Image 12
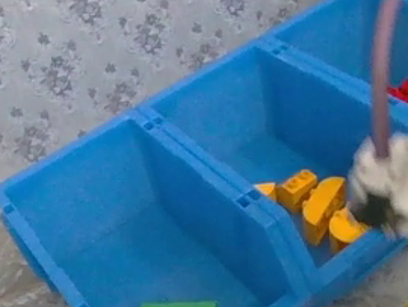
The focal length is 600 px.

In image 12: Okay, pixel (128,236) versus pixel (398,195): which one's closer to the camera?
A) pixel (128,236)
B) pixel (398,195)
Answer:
B)
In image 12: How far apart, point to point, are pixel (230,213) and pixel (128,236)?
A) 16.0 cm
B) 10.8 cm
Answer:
A)
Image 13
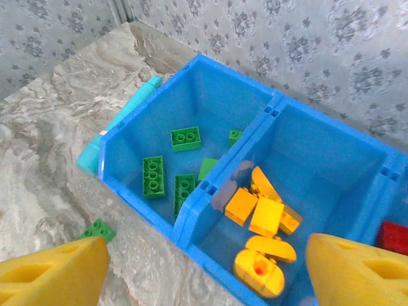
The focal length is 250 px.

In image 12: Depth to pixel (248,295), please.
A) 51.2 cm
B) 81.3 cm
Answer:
A)
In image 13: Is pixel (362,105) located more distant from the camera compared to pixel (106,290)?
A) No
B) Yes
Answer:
B)
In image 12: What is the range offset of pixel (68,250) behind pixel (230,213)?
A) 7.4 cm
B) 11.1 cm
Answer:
B)
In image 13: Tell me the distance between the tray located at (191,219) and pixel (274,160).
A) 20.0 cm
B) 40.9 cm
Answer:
A)
